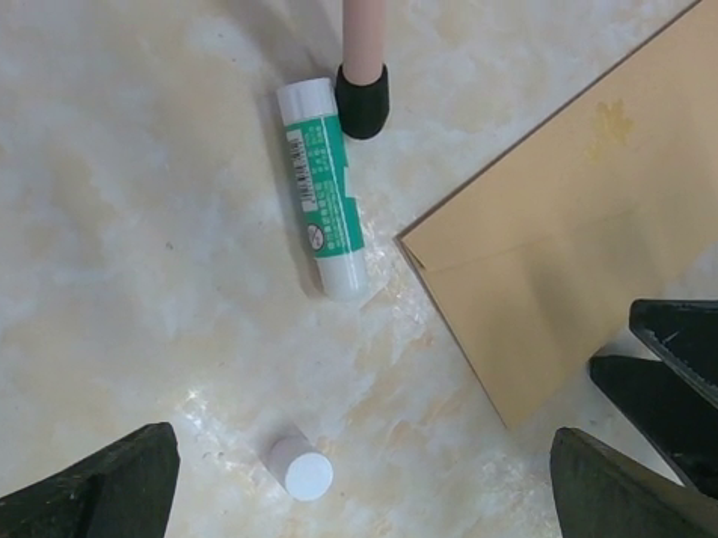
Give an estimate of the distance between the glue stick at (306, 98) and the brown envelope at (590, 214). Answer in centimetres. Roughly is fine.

Around 15 cm.

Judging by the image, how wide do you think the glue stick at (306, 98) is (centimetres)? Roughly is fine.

Around 2 cm.

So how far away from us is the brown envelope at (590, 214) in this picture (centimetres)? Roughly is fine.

Around 30 cm.

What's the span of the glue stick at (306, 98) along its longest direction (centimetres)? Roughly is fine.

Around 8 cm.

